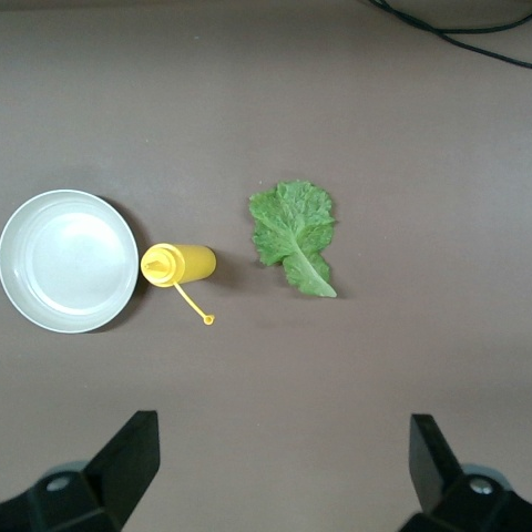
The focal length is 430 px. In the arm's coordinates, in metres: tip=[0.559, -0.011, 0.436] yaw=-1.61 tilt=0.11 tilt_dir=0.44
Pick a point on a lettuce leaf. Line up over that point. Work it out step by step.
Lettuce leaf: pixel (293, 216)
Spot straight below the gripper: (321, 303)
Gap right in the picture ≈ -0.036 m
Gap up in the picture ≈ 0.119 m
Picture right, in the arm's axes = (cos(yaw), sin(yaw)) = (cos(-1.61), sin(-1.61)) = (-0.039, -0.999)
Picture up, in the arm's axes = (-sin(yaw), cos(yaw)) = (0.999, -0.039)
Move = gap right × picture right + gap up × picture up = -0.036 × (-0.039, -0.999) + 0.119 × (0.999, -0.039) = (0.120, 0.031) m
Goal = tip + move = (0.559, -0.011) + (0.120, 0.031) = (0.679, 0.020) m
Distance to move = √(0.120² + 0.031²) = 0.124 m
Lined up before the move (within 0.02 m)? 0.124 ≥ 0.02, so no
